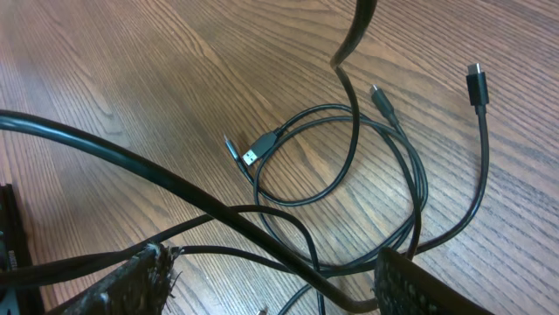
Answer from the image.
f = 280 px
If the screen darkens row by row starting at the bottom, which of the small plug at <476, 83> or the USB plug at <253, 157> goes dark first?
the USB plug
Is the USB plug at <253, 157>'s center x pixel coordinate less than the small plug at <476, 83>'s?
yes
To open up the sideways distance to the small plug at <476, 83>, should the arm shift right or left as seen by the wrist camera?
left
